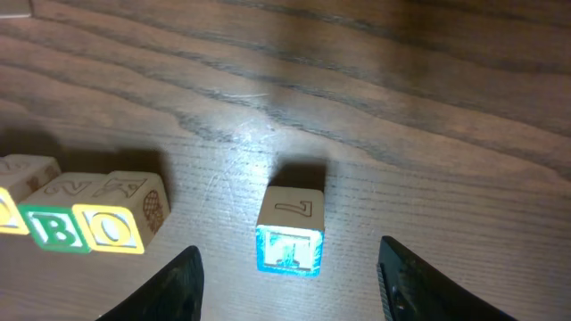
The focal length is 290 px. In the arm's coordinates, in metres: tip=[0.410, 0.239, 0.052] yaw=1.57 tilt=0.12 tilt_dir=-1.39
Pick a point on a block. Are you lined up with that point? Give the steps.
Block: pixel (290, 228)
Going straight down, the gripper lands at: (296, 177)
Offset right in the image ≈ 0.000 m
Offset up in the image ≈ -0.009 m
Image right, in the arm's axes = (cos(yaw), sin(yaw)) = (cos(1.57), sin(1.57)) = (0.001, 1.000)
Image up, in the arm's axes = (-sin(yaw), cos(yaw)) = (-1.000, 0.001)
Move = offset right × image right + offset up × image up = 0.000 × (0.001, 1.000) + (-0.009) × (-1.000, 0.001) = (0.009, 0.000) m
New position = tip + move = (0.410, 0.239) + (0.009, 0.000) = (0.419, 0.239) m
Distance to move = √(0.009² + 0.000²) = 0.009 m
Lined up (within 0.02 m)? 0.009 < 0.02, so yes
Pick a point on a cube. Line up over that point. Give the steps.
Cube: pixel (121, 212)
Going straight down, the gripper lands at: (296, 177)
Offset right in the image ≈ -0.078 m
Offset up in the image ≈ -0.008 m
Image right, in the arm's axes = (cos(yaw), sin(yaw)) = (cos(1.57), sin(1.57)) = (0.001, 1.000)
Image up, in the arm's axes = (-sin(yaw), cos(yaw)) = (-1.000, 0.001)
Move = offset right × image right + offset up × image up = -0.078 × (0.001, 1.000) + (-0.008) × (-1.000, 0.001) = (0.008, -0.078) m
New position = tip + move = (0.410, 0.239) + (0.008, -0.078) = (0.418, 0.161) m
Distance to move = √(0.008² + (-0.078)²) = 0.078 m
Lined up already (within 0.02 m)? 0.078 ≥ 0.02, so no
